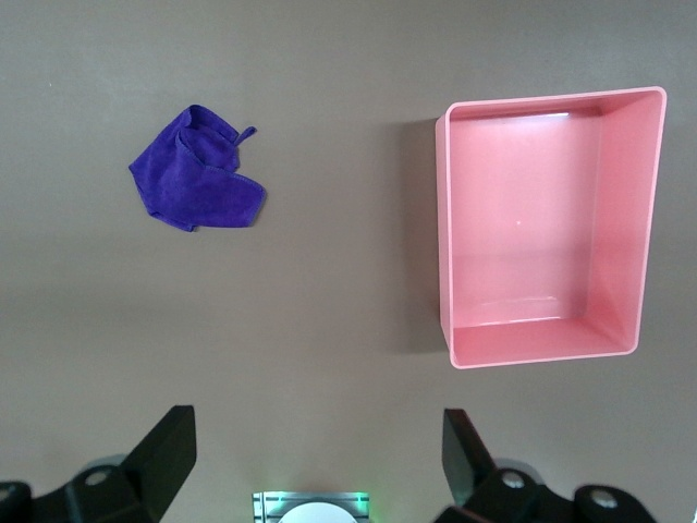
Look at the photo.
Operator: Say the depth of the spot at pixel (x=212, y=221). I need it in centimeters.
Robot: 57.7 centimeters
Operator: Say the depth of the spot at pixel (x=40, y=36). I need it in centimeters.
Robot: 51.9 centimeters
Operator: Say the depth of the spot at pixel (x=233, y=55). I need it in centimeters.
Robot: 52.9 centimeters
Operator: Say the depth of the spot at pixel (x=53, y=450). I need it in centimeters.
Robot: 67.9 centimeters
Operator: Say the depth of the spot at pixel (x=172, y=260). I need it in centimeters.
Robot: 59.9 centimeters
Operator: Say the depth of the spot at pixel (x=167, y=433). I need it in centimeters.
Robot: 12.8 centimeters
